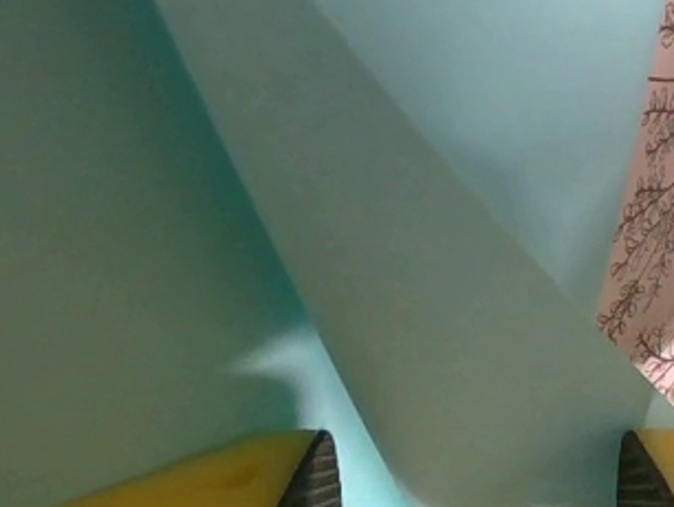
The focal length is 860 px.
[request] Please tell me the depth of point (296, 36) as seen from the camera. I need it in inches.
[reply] 3 in, roughly.
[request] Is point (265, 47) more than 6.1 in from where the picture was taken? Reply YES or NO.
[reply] NO
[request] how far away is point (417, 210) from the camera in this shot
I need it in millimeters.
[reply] 83 mm.
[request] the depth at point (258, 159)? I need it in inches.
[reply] Roughly 3 in from the viewpoint.
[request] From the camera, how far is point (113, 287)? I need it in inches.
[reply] It's roughly 3 in from the lens.
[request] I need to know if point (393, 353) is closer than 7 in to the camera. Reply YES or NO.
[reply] YES
